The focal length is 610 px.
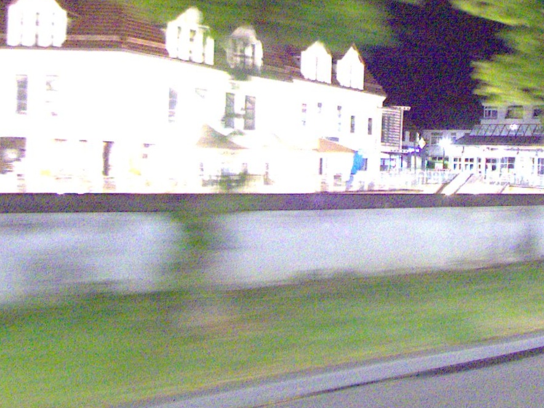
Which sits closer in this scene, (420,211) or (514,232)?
(420,211)

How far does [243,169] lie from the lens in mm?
5309

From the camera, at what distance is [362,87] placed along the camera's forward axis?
1868 inches

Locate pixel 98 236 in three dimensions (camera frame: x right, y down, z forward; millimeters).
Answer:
(-1754, 303, 6412)

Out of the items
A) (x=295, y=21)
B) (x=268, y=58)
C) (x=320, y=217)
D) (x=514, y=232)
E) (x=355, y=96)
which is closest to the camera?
(x=295, y=21)

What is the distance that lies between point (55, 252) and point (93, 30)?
90.8 feet

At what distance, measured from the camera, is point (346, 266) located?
7.78 m

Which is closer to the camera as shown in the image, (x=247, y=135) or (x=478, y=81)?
(x=247, y=135)

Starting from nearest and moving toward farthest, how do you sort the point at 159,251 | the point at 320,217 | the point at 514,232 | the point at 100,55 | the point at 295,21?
the point at 295,21 < the point at 159,251 < the point at 320,217 < the point at 514,232 < the point at 100,55

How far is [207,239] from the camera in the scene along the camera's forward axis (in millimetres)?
5226

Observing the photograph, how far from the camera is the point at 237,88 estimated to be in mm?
5182

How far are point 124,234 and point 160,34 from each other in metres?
28.3

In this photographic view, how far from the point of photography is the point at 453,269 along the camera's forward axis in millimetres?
7661

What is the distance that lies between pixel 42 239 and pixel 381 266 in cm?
403

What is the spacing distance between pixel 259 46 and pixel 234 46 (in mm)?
209

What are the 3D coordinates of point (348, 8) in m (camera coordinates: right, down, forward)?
(0.60, -1.45, 4.59)

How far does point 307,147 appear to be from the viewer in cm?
3351

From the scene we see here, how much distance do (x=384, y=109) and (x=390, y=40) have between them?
45874 mm

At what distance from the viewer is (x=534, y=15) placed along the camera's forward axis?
24.0 feet

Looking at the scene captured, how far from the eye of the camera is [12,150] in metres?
36.7

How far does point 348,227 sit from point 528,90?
4.29m

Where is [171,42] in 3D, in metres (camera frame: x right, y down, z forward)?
(-5.38, -8.45, 33.10)

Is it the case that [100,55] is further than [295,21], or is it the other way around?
[100,55]
